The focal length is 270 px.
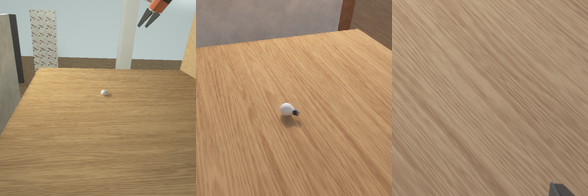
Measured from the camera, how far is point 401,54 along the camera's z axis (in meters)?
0.43

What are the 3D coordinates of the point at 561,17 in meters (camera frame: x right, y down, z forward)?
(0.117, -0.133, 0.461)

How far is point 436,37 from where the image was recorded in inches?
17.30

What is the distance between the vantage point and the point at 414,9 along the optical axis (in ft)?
1.48

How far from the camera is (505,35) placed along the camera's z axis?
447mm

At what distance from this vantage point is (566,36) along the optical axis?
45.2 centimetres

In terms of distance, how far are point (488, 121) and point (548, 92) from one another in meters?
0.10

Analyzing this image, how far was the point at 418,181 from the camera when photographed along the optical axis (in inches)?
14.87

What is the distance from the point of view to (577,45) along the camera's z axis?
17.67 inches

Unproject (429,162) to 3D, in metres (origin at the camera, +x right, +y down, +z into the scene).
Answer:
(-0.089, 0.093, 0.386)

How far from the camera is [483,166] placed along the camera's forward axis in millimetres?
389

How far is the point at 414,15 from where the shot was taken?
1.471 feet

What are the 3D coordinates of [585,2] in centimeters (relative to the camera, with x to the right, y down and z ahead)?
(15.9, -16.0, 47.1)
